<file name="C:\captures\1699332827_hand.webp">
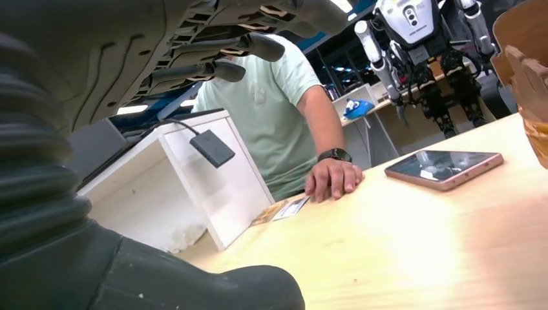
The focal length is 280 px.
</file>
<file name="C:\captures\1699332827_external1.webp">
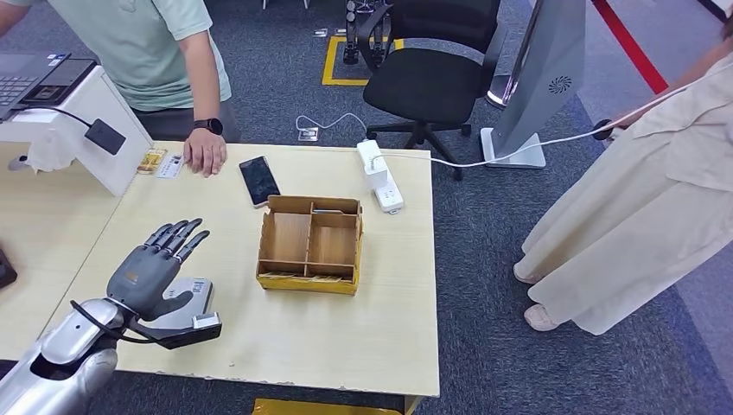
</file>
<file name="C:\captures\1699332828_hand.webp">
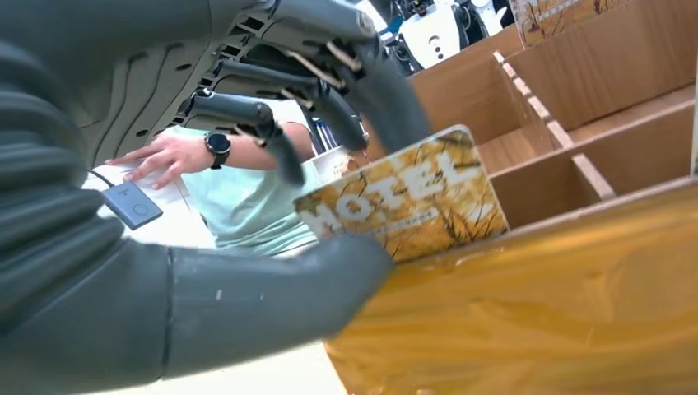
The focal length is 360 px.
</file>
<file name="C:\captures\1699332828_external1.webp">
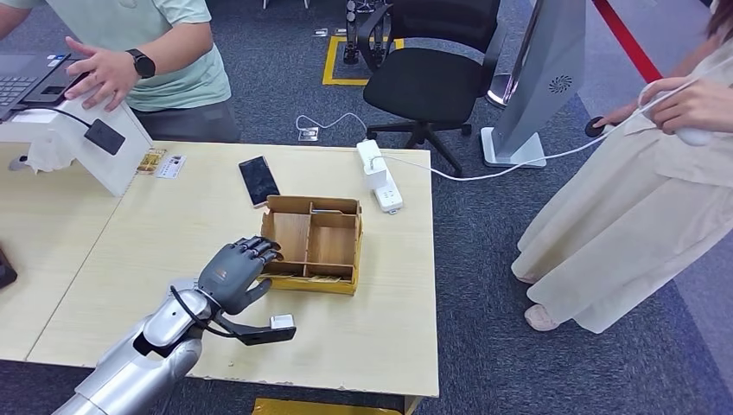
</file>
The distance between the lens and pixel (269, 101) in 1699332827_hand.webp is 876mm.
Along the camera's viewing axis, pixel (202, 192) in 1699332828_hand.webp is 980mm out.
